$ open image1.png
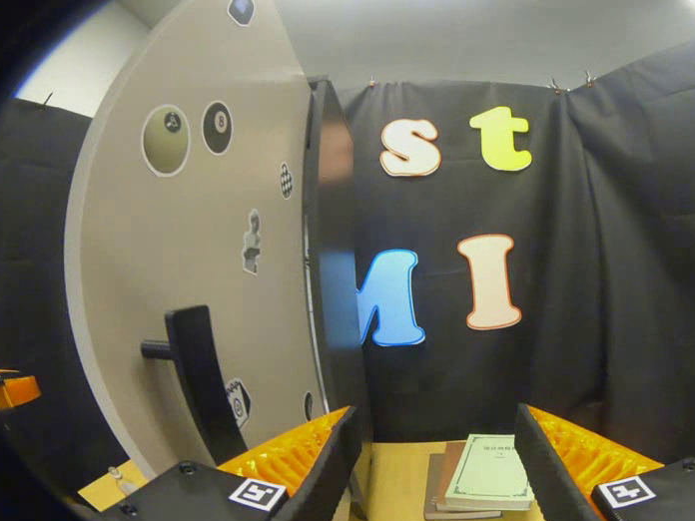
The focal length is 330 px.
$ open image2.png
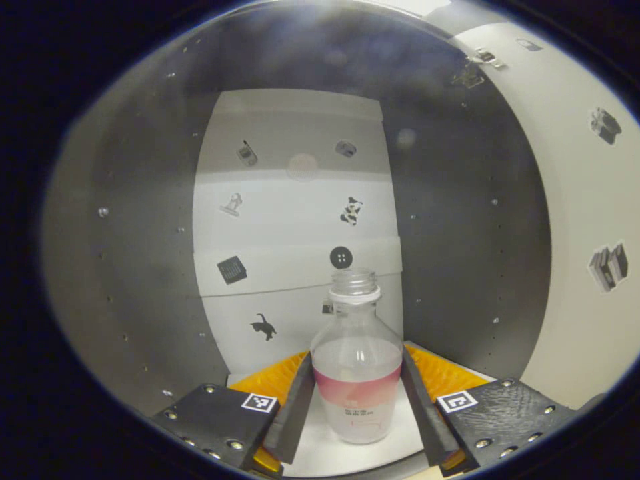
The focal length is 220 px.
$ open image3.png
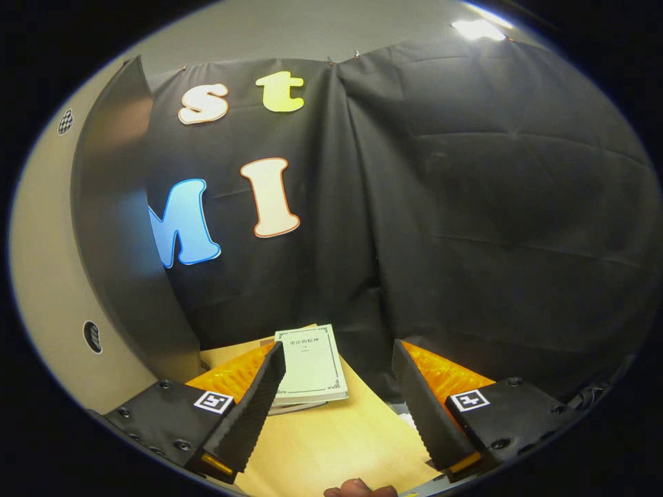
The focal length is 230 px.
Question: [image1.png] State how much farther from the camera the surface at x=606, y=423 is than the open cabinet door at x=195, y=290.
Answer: Approximately 357 mm.

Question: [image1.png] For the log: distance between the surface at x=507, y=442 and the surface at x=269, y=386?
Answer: Approximately 589 mm.

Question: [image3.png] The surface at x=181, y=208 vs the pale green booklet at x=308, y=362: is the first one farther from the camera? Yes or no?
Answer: Yes.

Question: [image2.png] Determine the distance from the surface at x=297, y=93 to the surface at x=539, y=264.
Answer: Approximately 532 mm.

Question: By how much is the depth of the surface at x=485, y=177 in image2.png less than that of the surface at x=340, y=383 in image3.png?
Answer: 175 mm.

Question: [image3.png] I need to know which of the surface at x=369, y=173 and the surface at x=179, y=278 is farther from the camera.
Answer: The surface at x=369, y=173.

